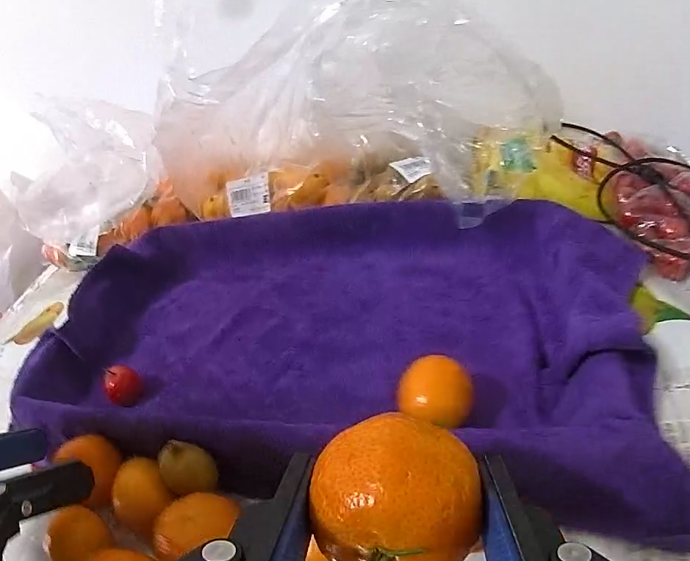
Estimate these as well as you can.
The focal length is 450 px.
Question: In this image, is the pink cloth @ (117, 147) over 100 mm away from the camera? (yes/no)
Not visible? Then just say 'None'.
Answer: None

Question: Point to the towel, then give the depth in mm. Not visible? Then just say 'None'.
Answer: (359, 323), 267 mm

